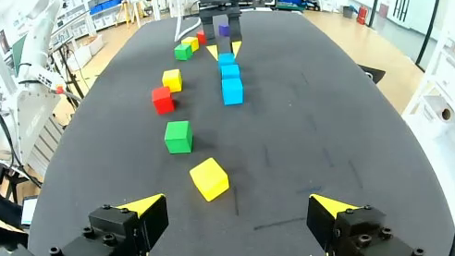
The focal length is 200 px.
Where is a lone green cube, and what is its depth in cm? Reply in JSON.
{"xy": [178, 136], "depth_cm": 23.0}
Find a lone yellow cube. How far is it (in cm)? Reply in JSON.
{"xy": [209, 179], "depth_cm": 19.1}
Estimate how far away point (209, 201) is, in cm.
20.6
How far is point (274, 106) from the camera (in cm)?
31.0
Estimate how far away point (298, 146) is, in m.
0.258
